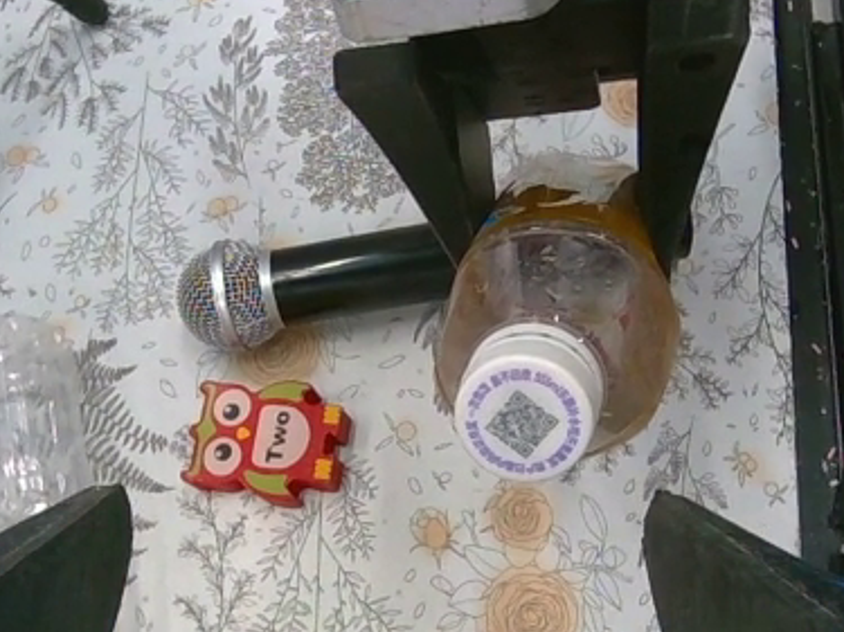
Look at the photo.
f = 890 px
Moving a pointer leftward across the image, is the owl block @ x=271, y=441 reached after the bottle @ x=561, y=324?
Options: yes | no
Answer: yes
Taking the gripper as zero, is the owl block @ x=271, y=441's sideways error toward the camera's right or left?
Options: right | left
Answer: left
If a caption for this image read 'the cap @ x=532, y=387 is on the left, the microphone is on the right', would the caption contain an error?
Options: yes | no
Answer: yes
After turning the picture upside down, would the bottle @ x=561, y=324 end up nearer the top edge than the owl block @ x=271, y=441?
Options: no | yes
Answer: no
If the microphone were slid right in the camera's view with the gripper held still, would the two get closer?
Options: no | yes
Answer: yes
